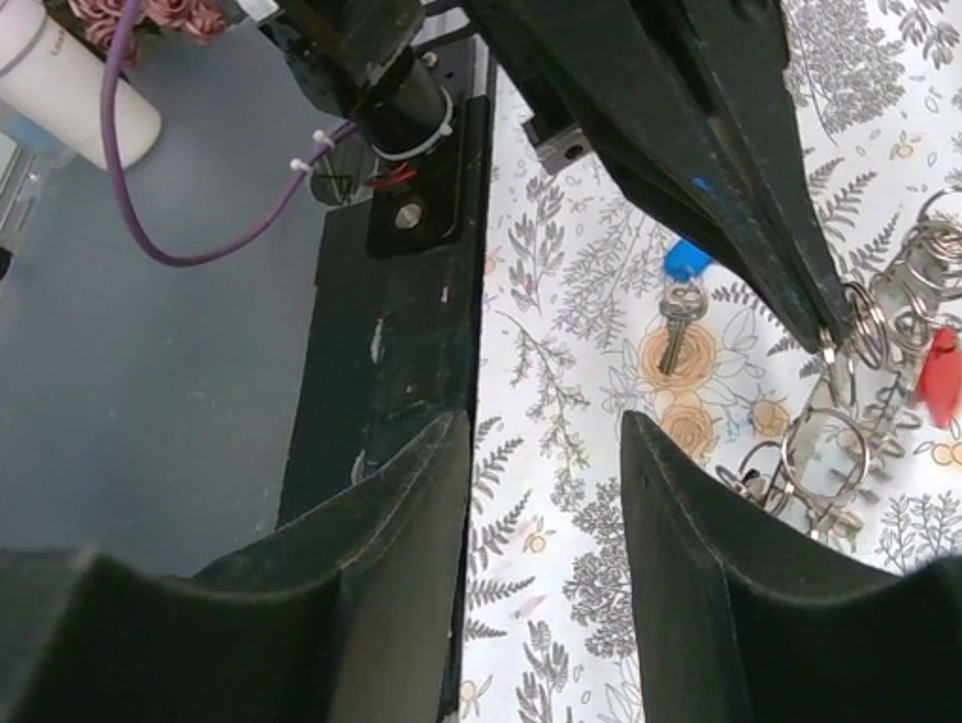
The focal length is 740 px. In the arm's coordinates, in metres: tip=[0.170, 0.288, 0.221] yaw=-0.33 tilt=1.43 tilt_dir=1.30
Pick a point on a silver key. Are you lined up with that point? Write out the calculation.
Silver key: at (685, 302)
Spot straight below the gripper: (724, 614)
Gap right in the image ≈ -0.002 m
Gap up in the image ≈ 0.155 m
Image right, in the arm's axes = (cos(yaw), sin(yaw)) = (cos(-0.33), sin(-0.33)) = (0.946, -0.324)
Image up, in the arm's axes = (-sin(yaw), cos(yaw)) = (0.324, 0.946)
Move = gap right × image right + gap up × image up = -0.002 × (0.946, -0.324) + 0.155 × (0.324, 0.946) = (0.048, 0.147) m
New position = tip + move = (0.170, 0.288) + (0.048, 0.147) = (0.218, 0.435) m
Length of the move = √(0.048² + 0.147²) = 0.155 m
Lined up (within 0.02 m)? 0.155 ≥ 0.02, so no
